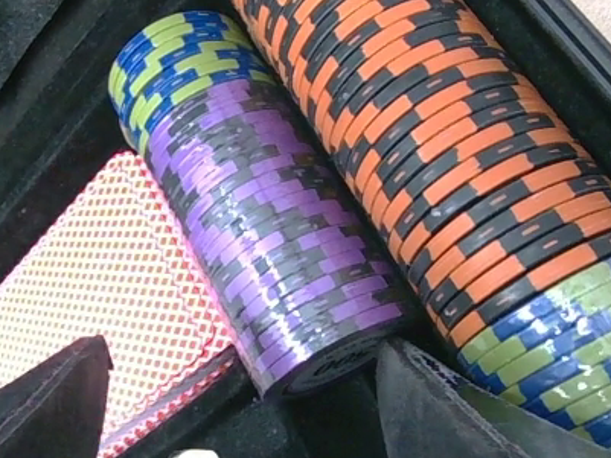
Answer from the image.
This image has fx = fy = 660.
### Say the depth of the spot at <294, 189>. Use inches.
5.6 inches

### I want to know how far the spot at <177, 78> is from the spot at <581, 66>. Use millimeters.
85 millimeters

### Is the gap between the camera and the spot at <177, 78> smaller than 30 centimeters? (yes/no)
yes

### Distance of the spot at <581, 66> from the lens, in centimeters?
11.8 centimeters

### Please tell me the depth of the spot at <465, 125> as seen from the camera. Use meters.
0.117 meters

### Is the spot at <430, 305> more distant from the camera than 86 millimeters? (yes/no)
yes

